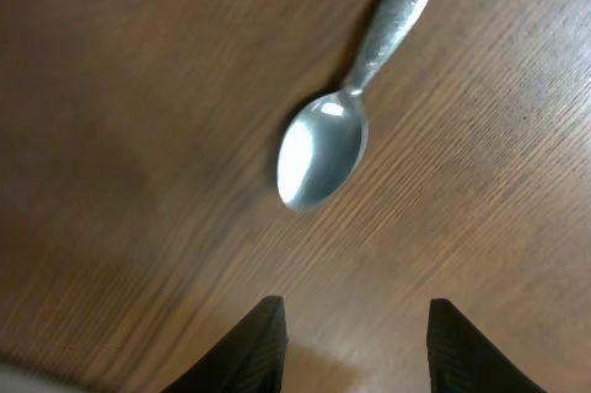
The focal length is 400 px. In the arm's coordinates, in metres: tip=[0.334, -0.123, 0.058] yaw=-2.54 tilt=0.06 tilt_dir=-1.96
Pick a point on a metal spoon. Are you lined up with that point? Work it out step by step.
Metal spoon: pixel (323, 143)
Going straight down, the gripper lands at: (344, 191)
Offset right in the picture ≈ -0.007 m
Offset up in the picture ≈ 0.021 m
Picture right, in the arm's axes = (cos(yaw), sin(yaw)) = (cos(-2.54), sin(-2.54)) = (-0.824, -0.566)
Picture up, in the arm's axes = (-sin(yaw), cos(yaw)) = (0.566, -0.824)
Move = offset right × picture right + offset up × picture up = -0.007 × (-0.824, -0.566) + 0.021 × (0.566, -0.824) = (0.018, -0.013) m
Goal = tip + move = (0.334, -0.123) + (0.018, -0.013) = (0.352, -0.136) m
Distance to move = √(0.018² + (-0.013)²) = 0.022 m
Lined up (within 0.02 m)? 0.022 ≥ 0.02, so no
